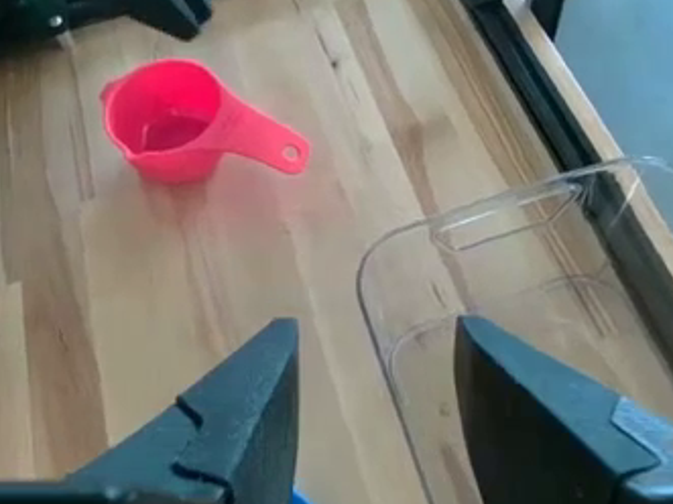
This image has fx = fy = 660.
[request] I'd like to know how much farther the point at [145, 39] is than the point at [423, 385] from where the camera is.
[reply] 5.7 inches
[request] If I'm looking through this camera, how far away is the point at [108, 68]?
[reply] 20.3 inches
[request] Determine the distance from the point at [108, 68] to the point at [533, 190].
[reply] 13.3 inches
